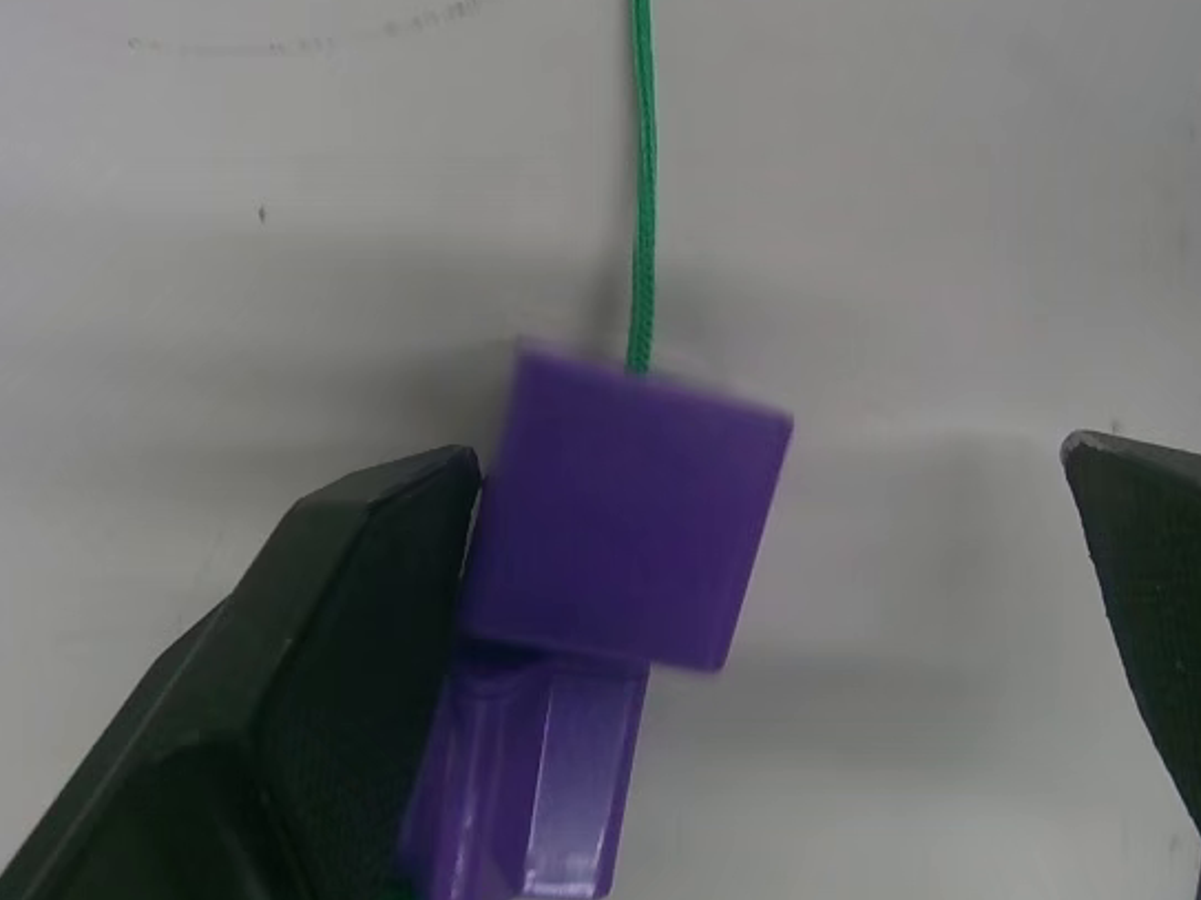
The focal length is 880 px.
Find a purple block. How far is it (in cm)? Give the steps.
Location: (629, 492)
Edge pixels: (587, 653), (659, 379)
Size in the image = sqrt((659 - 587)^2 + (653 - 379)^2) = 283 px
Physical size ≈ 2.9 cm
Distance = focal length * physical size / size in the image = 880 * 2.9 / 283 = 9.0 cm
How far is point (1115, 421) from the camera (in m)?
0.116
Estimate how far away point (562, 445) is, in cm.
8.6
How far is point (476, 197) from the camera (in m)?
0.105
